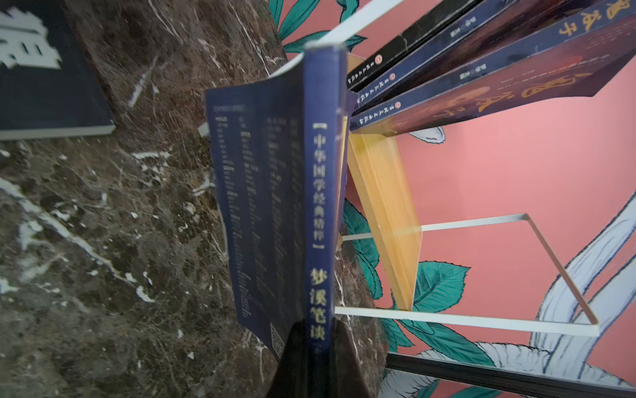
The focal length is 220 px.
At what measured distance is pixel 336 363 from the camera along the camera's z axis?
67 mm

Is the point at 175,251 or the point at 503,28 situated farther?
the point at 175,251

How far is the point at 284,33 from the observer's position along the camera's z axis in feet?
1.76

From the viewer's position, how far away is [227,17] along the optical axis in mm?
406

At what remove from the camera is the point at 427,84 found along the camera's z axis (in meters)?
0.18

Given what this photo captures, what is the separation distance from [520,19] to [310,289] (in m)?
0.24

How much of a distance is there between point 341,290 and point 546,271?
1.438 ft

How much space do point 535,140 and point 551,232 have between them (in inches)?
7.10

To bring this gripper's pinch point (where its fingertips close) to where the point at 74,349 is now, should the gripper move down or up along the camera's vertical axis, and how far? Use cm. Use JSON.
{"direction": "down", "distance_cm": 6.3}

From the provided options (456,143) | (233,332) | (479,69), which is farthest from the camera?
(456,143)

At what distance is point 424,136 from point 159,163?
0.49 m

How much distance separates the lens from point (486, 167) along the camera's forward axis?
0.46 m

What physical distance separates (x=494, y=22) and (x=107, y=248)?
37.0cm

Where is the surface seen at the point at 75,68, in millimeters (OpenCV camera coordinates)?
(-224, -120, 208)

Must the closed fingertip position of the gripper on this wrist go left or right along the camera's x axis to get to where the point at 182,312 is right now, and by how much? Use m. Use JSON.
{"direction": "left", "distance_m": 0.153}

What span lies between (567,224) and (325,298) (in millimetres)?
608

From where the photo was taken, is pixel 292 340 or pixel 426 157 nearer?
pixel 292 340

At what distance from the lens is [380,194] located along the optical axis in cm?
26.6

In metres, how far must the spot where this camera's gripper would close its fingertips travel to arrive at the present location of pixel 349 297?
0.52

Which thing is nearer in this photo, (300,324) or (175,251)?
(300,324)

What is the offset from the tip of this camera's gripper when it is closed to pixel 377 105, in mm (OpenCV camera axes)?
(58, -135, 107)

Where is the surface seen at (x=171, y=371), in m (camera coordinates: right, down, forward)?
(-0.156, 0.167, 0.241)

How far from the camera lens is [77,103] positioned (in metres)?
0.20

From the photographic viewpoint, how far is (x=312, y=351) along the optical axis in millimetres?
73

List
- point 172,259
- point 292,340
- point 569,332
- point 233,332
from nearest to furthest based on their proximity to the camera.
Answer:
point 292,340
point 569,332
point 172,259
point 233,332

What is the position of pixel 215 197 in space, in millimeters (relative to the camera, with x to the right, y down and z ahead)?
(-143, -11, 321)

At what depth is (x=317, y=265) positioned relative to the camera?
0.07 meters
